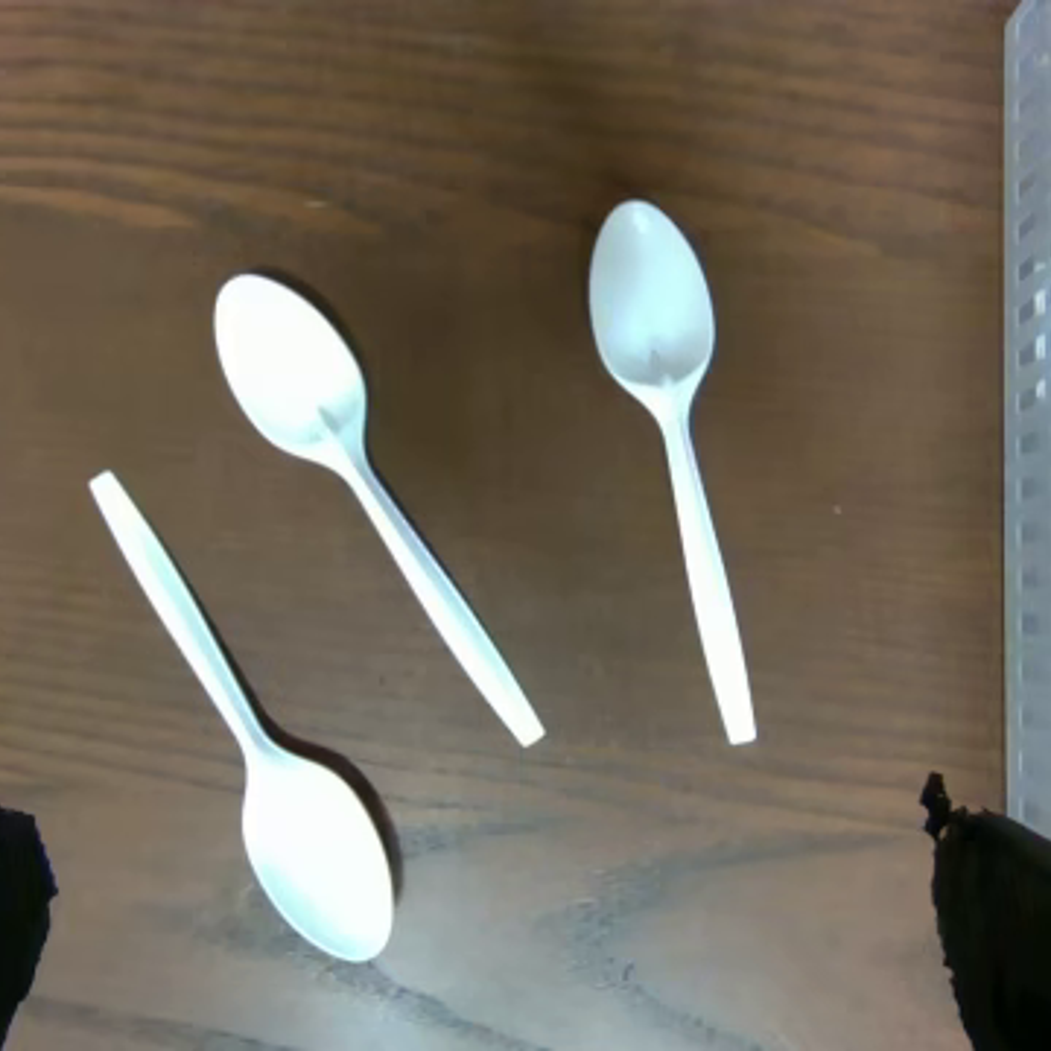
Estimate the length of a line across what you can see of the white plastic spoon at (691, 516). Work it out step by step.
Physical size ≈ 17.1 cm
Endpoints: (629, 202), (737, 743)
Size in pixels = √((737 - 629)² + (743 - 202)²) = 552 px
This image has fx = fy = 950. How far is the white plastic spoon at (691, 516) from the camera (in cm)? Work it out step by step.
Distance = focal length · physical size / size in pixels = 950 · 17.1 / 552 = 29.4 cm
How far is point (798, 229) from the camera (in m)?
0.31
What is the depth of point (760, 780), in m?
0.29
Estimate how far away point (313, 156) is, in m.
0.31
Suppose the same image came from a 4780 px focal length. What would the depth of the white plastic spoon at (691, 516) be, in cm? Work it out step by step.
Distance = focal length · physical size / size in pixels = 4780 · 17.1 / 552 = 148.1 cm
